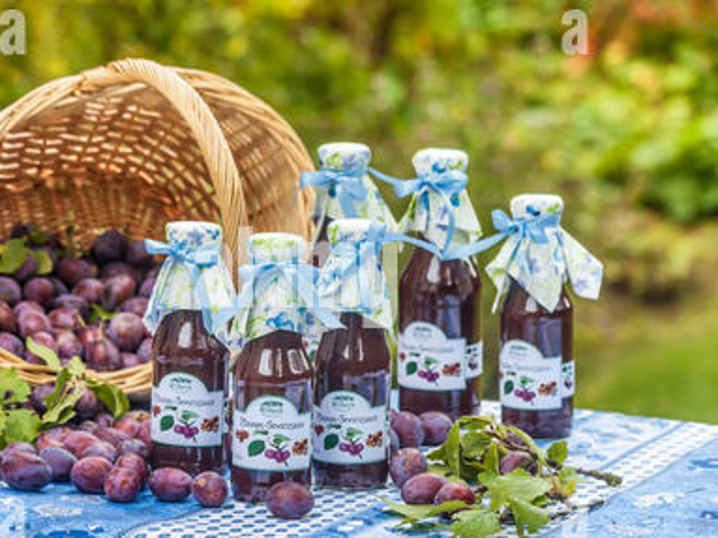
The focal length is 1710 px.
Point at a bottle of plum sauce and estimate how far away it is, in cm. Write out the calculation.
Pixel: (353, 366)
Edges: (351, 488), (357, 220)
Span in pixels = √((357 - 351)² + (488 - 220)²) = 268 px
True span ≈ 18.7 cm
Depth = focal length · true span / span in pixels = 1710 · 18.7 / 268 = 119.3 cm
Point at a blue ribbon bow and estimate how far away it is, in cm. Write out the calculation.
Pixel: (368, 254)
Edges: (340, 278), (403, 235)
Span in pixels = √((403 - 340)² + (278 - 235)²) = 76 px
True span ≈ 5.3 cm
Depth = focal length · true span / span in pixels = 1710 · 5.3 / 76 = 119.2 cm
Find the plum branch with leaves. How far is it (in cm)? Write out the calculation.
Pixel: (497, 482)
Edges: (383, 499), (619, 477)
Span in pixels = √((619 - 383)² + (499 - 477)²) = 237 px
True span ≈ 16.4 cm
Depth = focal length · true span / span in pixels = 1710 · 16.4 / 237 = 118.3 cm
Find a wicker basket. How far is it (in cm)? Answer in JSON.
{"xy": [96, 184], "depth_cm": 159.4}
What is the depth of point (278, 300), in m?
1.164
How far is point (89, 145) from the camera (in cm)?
155.9
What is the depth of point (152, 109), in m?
1.516
